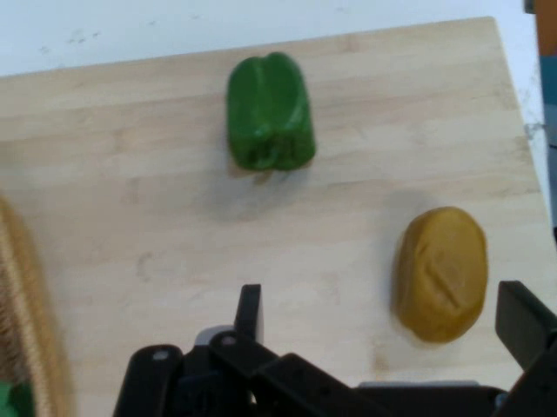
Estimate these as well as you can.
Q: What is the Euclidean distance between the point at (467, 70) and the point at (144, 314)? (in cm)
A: roughly 32.4 cm
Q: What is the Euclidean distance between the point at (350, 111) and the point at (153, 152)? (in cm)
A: roughly 16.7 cm
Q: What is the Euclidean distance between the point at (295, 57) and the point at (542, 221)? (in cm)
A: roughly 24.0 cm
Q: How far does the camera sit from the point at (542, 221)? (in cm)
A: roughly 38.8 cm
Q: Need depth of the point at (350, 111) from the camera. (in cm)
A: roughly 43.8 cm
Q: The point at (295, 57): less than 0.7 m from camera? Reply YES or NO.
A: YES
